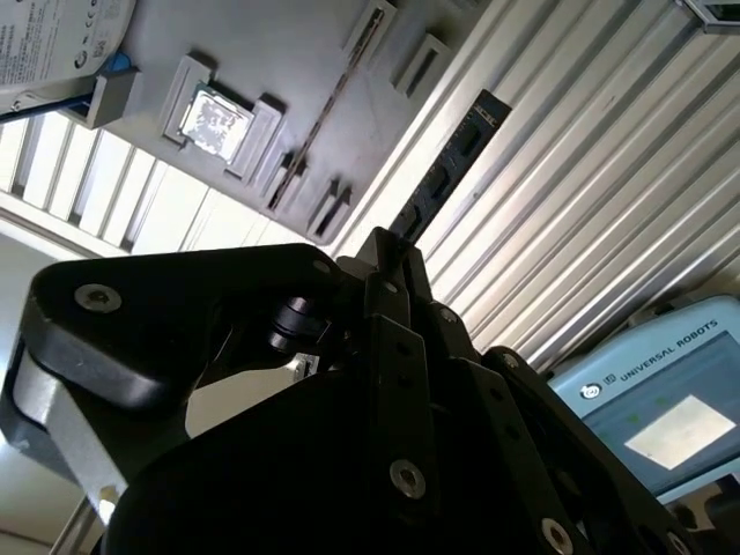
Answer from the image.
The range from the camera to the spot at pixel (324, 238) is 31.1 centimetres.
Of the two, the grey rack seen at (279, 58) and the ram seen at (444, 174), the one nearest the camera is the ram.
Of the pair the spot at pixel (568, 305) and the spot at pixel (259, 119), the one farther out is the spot at pixel (568, 305).
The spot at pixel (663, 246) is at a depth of 34.6 centimetres.
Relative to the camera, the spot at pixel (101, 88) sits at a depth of 24.7 centimetres.
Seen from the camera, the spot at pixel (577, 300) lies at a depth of 37.1 centimetres.
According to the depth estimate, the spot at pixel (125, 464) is 6.2 centimetres from the camera.
